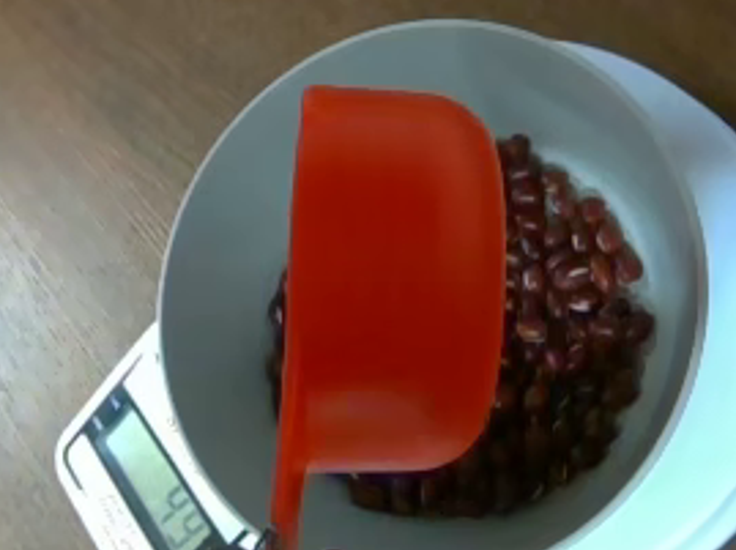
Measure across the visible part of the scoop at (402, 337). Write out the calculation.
Actual span: about 2.5 cm
Edges: (286, 330), (499, 344)
Span in the image = sqrt((499 - 286)^2 + (344 - 330)^2) = 213 px
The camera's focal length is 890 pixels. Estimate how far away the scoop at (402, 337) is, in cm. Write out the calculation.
Depth = focal length * actual span / span in the image = 890 * 2.5 / 213 = 10.4 cm
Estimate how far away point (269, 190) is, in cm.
22.2
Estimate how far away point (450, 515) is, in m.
0.209
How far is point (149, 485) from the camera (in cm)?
28.5
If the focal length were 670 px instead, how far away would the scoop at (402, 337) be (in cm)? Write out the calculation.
Depth = focal length * actual span / span in the image = 670 * 2.5 / 213 = 7.9 cm
